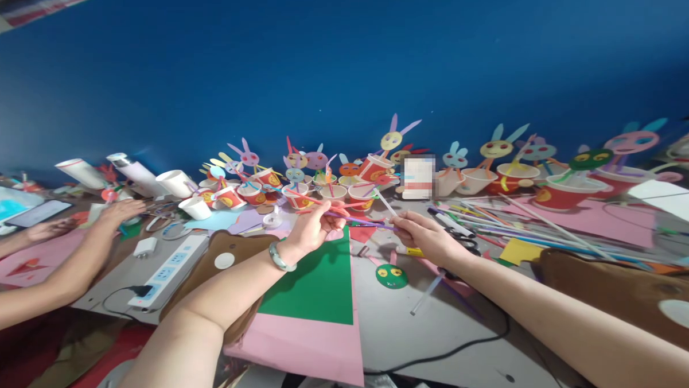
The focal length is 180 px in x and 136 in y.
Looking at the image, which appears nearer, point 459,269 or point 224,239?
point 459,269

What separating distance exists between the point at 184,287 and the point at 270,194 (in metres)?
0.368

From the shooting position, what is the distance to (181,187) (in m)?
0.461

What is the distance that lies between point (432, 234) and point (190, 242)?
0.518 metres

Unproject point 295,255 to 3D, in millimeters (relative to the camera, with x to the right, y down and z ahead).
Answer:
(-80, 133, 289)

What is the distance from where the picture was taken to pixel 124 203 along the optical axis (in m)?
0.435

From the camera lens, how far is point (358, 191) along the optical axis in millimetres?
494

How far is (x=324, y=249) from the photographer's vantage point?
402mm

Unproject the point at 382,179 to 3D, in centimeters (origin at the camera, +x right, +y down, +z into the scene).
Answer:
(8.6, -4.5, 45.9)

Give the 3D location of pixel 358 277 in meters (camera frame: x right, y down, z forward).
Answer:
(0.023, 0.207, 0.354)

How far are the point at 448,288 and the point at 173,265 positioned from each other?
0.541 meters

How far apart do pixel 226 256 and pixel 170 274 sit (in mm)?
145

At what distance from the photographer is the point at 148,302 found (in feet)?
0.895

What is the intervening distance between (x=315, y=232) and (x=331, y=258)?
0.417 ft

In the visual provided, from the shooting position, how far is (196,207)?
0.458 m

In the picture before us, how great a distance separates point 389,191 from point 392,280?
0.315 metres

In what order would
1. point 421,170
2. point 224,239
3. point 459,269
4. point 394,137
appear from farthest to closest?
point 421,170
point 394,137
point 224,239
point 459,269

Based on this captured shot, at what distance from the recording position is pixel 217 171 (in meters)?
0.475

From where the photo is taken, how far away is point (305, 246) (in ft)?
0.969

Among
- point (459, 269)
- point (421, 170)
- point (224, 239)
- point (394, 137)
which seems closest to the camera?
point (459, 269)

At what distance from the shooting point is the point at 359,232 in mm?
446

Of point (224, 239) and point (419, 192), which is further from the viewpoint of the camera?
point (419, 192)
